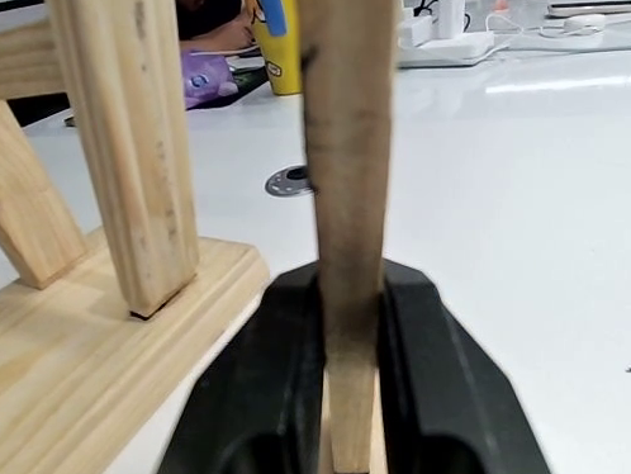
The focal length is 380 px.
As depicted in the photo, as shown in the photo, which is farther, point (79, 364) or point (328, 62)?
point (79, 364)

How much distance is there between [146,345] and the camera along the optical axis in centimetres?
17.1

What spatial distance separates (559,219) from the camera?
0.229 meters

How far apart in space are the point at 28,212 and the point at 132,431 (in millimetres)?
140

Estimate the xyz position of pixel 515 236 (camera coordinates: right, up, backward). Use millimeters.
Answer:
(119, 0, -224)

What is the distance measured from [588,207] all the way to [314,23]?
25.0 centimetres

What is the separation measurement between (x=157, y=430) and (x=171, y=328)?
42mm

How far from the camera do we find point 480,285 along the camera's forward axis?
19.6cm

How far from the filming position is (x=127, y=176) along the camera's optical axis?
148 mm

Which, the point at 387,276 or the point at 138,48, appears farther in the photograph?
the point at 138,48

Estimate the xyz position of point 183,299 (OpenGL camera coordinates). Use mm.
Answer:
(-65, -31, -192)

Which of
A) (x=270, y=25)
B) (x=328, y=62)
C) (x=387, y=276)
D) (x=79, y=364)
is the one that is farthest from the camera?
(x=270, y=25)

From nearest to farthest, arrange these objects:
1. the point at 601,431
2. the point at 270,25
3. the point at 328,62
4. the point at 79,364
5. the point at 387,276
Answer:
the point at 328,62 < the point at 387,276 < the point at 601,431 < the point at 79,364 < the point at 270,25

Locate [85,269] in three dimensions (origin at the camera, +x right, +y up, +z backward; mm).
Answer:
(-135, -19, -234)

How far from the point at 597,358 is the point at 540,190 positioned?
142 mm

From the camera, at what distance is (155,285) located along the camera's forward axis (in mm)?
181

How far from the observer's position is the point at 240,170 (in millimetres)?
391

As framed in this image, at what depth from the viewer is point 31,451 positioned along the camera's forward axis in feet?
0.453

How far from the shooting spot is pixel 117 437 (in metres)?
0.155

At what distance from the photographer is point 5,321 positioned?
20.6 centimetres

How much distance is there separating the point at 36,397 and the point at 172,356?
0.173 feet

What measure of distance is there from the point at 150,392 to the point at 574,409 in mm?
171

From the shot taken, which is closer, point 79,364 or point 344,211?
point 344,211
